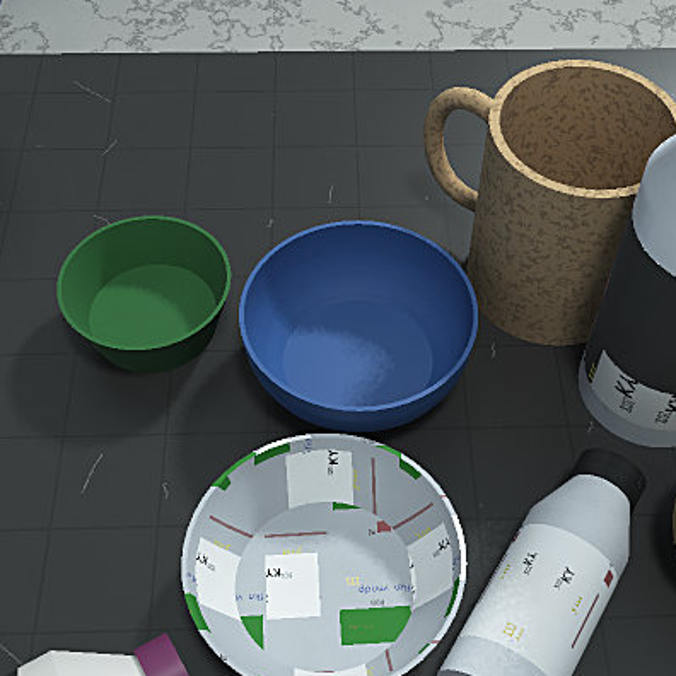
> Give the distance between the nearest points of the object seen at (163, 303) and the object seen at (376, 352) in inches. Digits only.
0.4
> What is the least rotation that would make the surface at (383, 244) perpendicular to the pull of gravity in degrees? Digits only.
82
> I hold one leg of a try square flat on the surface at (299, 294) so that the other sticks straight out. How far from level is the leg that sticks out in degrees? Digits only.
36
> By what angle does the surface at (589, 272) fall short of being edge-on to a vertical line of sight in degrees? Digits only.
0
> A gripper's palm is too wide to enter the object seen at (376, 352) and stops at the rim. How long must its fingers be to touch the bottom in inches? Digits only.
1.5
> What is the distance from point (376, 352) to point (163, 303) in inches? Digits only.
4.2
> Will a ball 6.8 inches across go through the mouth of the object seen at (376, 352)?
No
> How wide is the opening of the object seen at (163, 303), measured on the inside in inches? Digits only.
3.0
